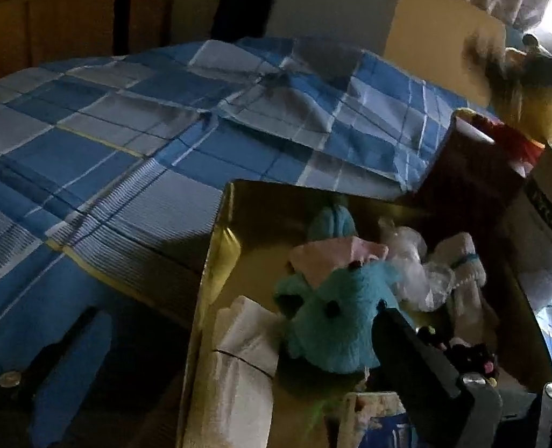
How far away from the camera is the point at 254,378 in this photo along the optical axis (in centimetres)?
18.0

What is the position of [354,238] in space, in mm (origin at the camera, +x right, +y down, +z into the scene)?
(63, 12, 259)

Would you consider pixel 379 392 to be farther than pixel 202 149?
No

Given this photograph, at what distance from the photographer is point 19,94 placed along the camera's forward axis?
427 mm

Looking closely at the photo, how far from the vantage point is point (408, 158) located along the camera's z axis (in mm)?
481

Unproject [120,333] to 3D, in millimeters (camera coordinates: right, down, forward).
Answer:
(-105, 77, 200)

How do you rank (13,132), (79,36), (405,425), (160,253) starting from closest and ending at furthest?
(405,425), (160,253), (13,132), (79,36)

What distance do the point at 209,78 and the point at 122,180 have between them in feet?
1.170

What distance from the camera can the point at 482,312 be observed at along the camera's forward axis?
240mm

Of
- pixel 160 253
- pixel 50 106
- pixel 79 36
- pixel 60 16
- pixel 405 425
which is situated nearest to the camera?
pixel 405 425

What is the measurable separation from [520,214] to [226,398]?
1.077 feet

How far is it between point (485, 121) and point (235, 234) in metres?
0.353

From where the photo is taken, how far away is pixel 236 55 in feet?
2.165

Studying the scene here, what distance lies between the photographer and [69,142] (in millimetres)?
349

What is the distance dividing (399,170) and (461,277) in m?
0.221

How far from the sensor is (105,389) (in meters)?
0.168

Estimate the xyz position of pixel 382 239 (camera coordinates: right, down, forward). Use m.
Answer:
(0.092, 0.013, 0.275)

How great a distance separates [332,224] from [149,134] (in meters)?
0.263

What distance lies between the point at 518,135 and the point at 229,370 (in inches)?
16.44

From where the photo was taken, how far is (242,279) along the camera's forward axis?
0.855 feet

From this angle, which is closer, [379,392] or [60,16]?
[379,392]

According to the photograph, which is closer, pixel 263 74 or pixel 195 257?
pixel 195 257

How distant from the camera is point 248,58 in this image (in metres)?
0.661
